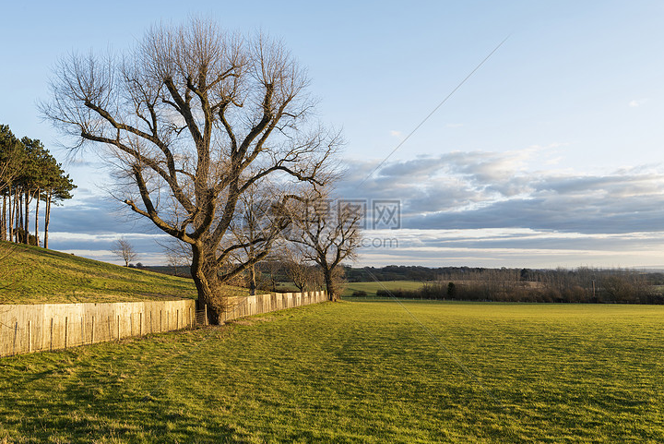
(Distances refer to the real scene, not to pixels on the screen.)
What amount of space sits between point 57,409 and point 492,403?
8.39 metres

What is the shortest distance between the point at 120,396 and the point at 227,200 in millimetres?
13768

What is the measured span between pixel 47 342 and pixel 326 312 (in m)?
24.8

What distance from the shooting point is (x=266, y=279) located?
194 feet

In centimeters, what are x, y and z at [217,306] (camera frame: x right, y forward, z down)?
(-610, 2180, 445)

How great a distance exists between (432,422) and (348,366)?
5.35 metres

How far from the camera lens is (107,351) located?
44.0ft

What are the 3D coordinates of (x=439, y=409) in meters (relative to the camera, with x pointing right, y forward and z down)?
(2.07, 8.09, 3.63)

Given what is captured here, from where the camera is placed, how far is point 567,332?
2250 centimetres

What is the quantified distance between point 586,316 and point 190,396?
39.0 metres

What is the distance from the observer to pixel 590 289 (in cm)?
7435

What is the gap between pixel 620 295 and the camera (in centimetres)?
6984

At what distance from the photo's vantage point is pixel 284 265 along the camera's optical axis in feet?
175

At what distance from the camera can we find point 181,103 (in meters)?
20.1

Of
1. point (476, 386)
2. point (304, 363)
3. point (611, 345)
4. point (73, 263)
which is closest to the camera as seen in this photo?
point (476, 386)

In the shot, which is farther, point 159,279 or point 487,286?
point 487,286

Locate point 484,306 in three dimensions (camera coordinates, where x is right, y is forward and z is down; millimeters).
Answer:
(21641, 59651, 11953)

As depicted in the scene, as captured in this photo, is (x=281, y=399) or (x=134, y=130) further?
(x=134, y=130)

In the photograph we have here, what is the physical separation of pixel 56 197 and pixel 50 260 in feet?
44.1

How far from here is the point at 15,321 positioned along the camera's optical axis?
38.2 feet

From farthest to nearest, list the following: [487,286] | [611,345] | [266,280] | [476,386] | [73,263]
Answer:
1. [487,286]
2. [266,280]
3. [73,263]
4. [611,345]
5. [476,386]

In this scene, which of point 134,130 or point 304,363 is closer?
point 304,363

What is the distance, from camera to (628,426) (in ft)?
23.6
